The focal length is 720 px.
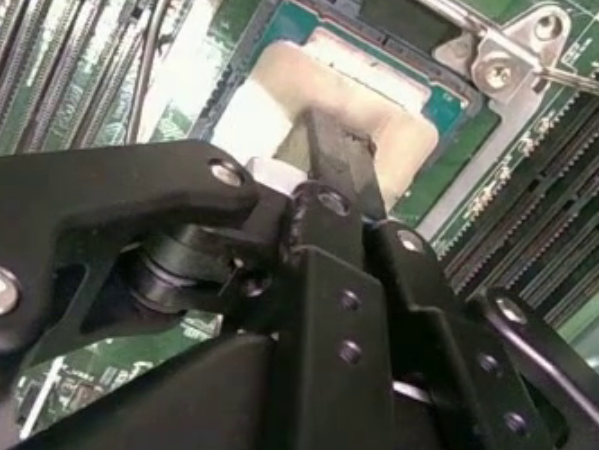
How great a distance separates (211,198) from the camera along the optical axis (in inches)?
4.23

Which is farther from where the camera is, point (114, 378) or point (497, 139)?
point (114, 378)

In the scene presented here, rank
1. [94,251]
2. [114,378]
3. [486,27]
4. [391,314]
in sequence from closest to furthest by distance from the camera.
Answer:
1. [94,251]
2. [391,314]
3. [486,27]
4. [114,378]

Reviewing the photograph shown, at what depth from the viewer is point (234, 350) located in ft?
0.282

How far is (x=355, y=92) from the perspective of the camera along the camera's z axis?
0.150 meters

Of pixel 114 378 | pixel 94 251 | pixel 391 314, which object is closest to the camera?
pixel 94 251

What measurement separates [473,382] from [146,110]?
0.322 feet

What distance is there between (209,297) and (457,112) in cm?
7.3

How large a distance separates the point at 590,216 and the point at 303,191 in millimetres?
83

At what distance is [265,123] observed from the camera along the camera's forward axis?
0.504 ft

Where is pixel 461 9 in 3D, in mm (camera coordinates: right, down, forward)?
(33, -43, 142)

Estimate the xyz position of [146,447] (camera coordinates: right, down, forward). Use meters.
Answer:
(-0.014, 0.021, 0.068)

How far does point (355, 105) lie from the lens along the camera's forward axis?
0.151 metres

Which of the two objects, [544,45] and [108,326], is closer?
[108,326]

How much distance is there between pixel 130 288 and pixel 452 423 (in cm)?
5.2

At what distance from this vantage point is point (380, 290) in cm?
10.2

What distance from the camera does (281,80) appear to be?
0.486ft

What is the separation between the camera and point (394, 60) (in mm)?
149

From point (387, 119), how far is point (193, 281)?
2.47 inches

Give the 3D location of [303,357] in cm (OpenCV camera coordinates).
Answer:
(0.0, 1.5, 8.1)

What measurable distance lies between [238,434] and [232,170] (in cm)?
5.3

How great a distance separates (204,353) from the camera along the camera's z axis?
0.083 meters

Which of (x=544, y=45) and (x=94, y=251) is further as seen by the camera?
(x=544, y=45)
